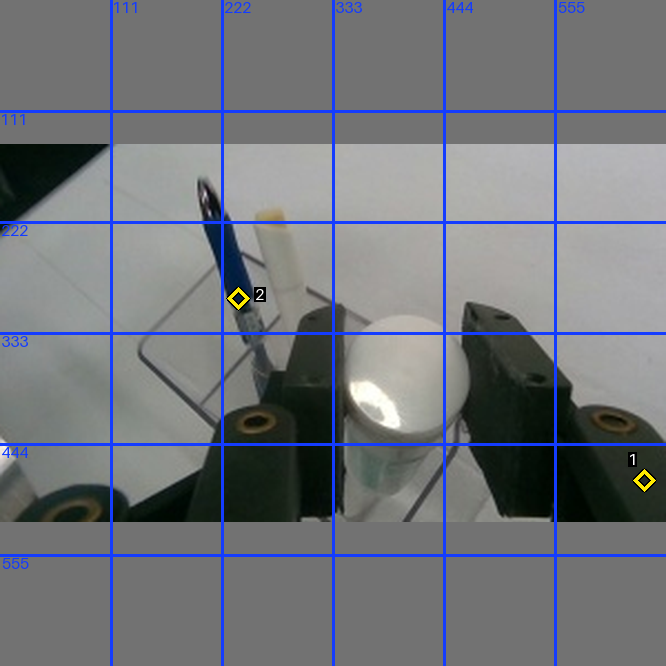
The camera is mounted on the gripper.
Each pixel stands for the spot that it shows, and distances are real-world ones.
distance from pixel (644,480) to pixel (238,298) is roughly 17.6 cm
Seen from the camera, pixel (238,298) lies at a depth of 21.0 cm.
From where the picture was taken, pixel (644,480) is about 5.6 cm away.
